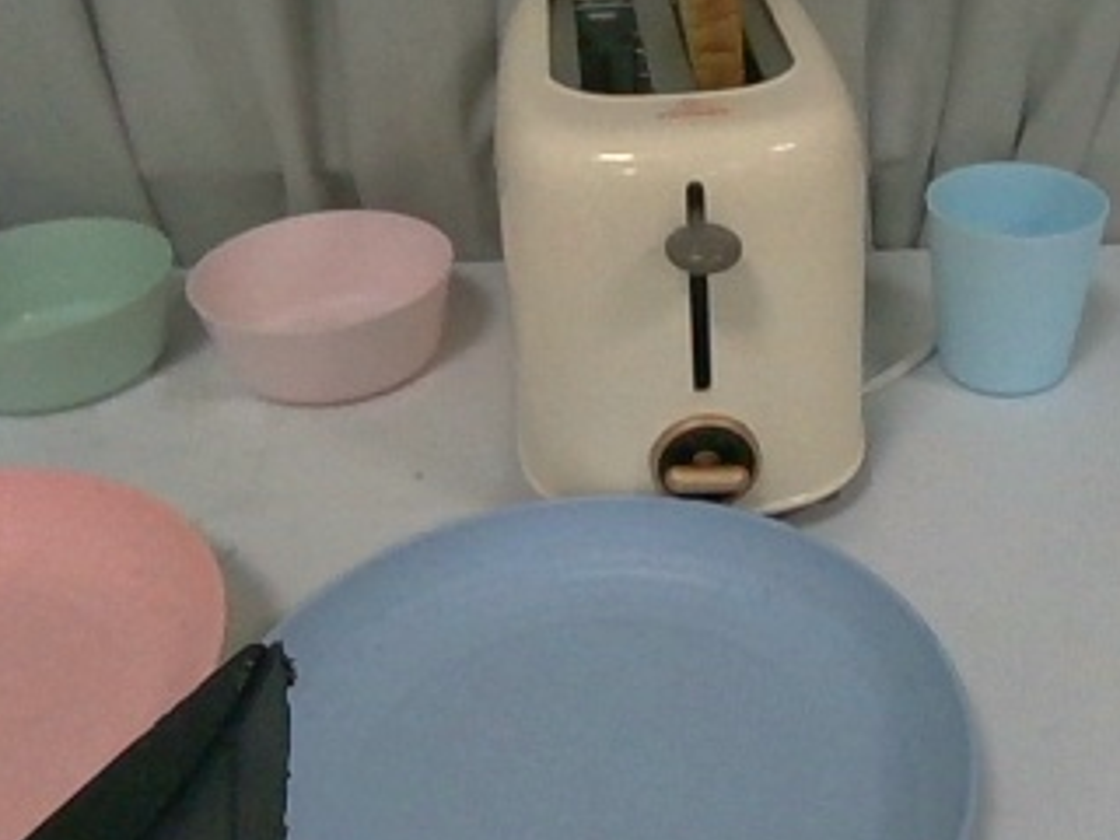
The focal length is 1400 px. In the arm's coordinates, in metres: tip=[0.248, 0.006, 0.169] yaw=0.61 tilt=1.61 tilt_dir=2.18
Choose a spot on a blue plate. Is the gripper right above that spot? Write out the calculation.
Blue plate: pixel (607, 778)
Spot straight below the gripper: below the picture
Gap right in the picture ~ -0.041 m
Gap up in the picture ~ 0.238 m
Picture right, in the arm's axes = (cos(yaw), sin(yaw)) = (cos(0.61), sin(0.61)) = (0.820, 0.573)
Picture up, in the arm's axes = (-sin(yaw), cos(yaw)) = (-0.573, 0.820)
Move = gap right * picture right + gap up * picture up = -0.041 * (0.820, 0.573) + 0.238 * (-0.573, 0.820) = (-0.170, 0.172) m
Goal = tip + move = (0.248, 0.006) + (-0.170, 0.172) = (0.078, 0.178) m
Distance to move = sqrt((-0.170)**2 + 0.172**2) = 0.242 m
Lined up (within 0.02 m)? 0.242 >= 0.02, so no
